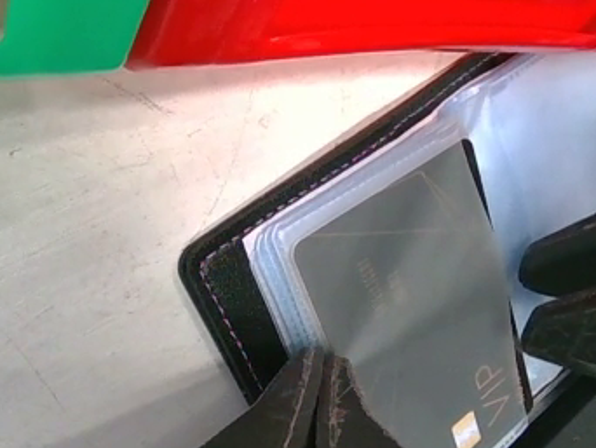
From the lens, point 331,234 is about 0.148 metres away.
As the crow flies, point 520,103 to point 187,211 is 0.100 metres.
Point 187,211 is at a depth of 0.131 metres.
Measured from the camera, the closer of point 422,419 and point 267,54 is point 267,54.
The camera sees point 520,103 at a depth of 0.183 metres.
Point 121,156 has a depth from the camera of 0.122 metres.
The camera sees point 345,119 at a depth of 0.153 metres.
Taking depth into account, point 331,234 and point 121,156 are 0.048 metres apart.
